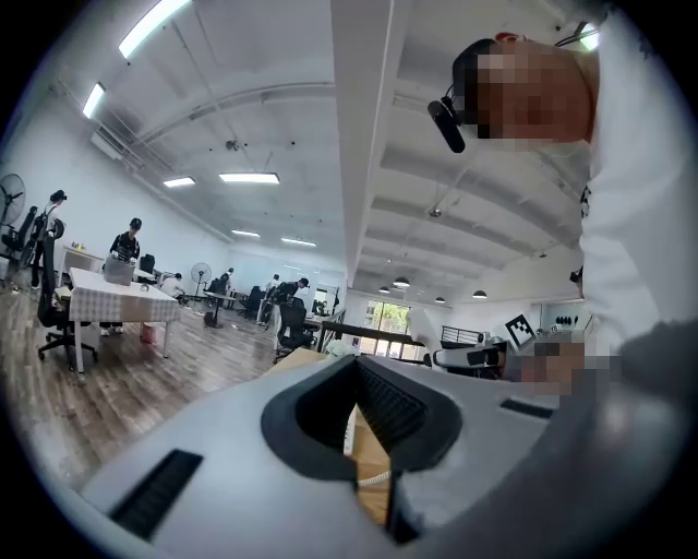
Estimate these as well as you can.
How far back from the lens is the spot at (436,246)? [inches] Approximately 197.6 in.
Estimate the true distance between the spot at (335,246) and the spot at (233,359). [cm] Approximately 479.2 cm.
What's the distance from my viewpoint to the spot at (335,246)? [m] Approximately 6.023 m.
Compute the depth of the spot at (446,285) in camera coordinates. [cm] Approximately 609.4 cm.
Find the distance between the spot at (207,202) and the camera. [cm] Approximately 428.5 cm.
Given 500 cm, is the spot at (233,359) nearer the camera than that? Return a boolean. True
